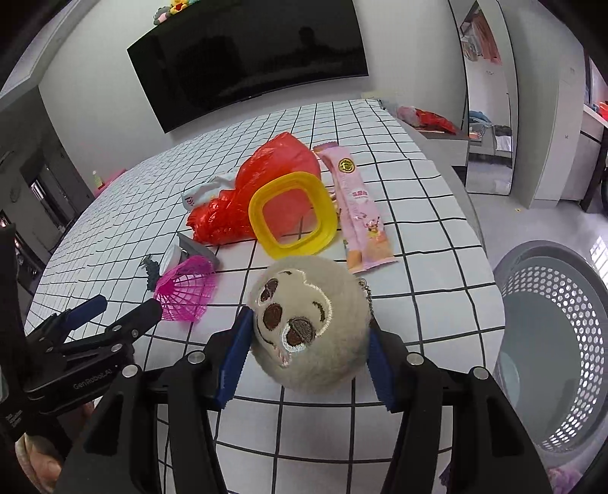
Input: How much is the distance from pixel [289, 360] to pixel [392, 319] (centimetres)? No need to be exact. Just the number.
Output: 9
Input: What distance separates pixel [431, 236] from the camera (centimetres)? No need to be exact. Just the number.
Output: 19
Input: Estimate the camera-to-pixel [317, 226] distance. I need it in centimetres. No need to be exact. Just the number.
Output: 22
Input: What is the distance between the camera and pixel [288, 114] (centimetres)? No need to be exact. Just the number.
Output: 54
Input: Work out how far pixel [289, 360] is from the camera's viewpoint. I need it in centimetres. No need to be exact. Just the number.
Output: 9
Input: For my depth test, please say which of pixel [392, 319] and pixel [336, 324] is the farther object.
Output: pixel [392, 319]
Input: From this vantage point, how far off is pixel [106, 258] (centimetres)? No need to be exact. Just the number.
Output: 32
